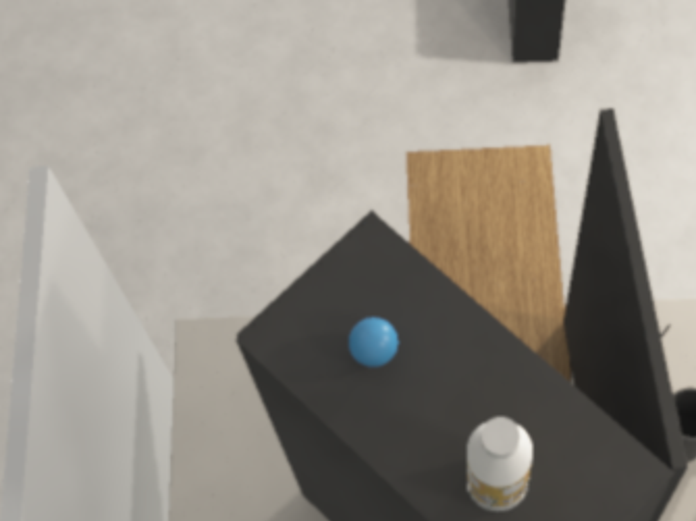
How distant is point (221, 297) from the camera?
264.7 centimetres

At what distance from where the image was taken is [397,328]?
1229mm

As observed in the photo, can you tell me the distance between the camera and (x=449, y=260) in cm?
185.0

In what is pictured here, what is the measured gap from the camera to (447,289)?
1.24 metres

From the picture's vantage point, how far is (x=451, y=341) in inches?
48.02

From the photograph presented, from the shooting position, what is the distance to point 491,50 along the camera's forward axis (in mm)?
2834

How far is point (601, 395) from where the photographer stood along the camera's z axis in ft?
5.00

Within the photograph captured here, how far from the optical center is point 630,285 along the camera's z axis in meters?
1.25

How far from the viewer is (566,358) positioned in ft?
5.83
